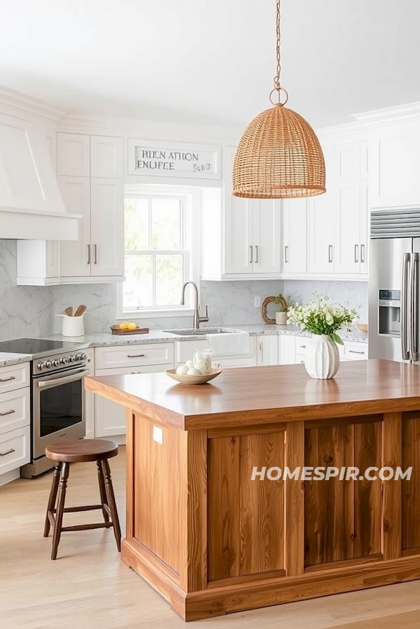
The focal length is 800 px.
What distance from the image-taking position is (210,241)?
23.9 ft

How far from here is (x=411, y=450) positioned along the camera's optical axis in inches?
152

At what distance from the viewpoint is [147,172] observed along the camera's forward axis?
671cm

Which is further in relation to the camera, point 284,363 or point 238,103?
point 284,363

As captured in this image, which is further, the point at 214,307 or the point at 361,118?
the point at 214,307

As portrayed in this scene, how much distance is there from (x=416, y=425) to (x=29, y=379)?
273 cm

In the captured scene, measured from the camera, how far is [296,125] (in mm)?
3551

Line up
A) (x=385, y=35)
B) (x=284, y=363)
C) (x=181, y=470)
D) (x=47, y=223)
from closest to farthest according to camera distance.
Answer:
(x=181, y=470) → (x=385, y=35) → (x=47, y=223) → (x=284, y=363)

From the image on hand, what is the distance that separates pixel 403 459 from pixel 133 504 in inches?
53.2

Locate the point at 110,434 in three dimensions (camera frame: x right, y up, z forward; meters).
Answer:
(-0.80, -0.96, 6.38)

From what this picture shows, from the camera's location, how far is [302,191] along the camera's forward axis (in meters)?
4.27

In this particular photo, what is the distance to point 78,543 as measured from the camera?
436 centimetres

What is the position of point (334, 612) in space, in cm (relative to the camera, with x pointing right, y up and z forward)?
(55, -131, 349)

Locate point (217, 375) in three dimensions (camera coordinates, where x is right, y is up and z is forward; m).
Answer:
(0.04, -0.31, 3.98)

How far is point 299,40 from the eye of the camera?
436 centimetres

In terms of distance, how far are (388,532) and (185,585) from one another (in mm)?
1040

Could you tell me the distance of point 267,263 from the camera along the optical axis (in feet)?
24.0

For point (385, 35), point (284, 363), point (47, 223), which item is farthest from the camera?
point (284, 363)

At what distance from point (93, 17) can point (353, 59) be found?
5.25 feet

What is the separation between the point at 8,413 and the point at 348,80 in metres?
3.12

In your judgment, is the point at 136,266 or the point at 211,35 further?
the point at 136,266

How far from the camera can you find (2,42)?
4.40 m

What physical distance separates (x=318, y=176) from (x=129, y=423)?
1.53 metres
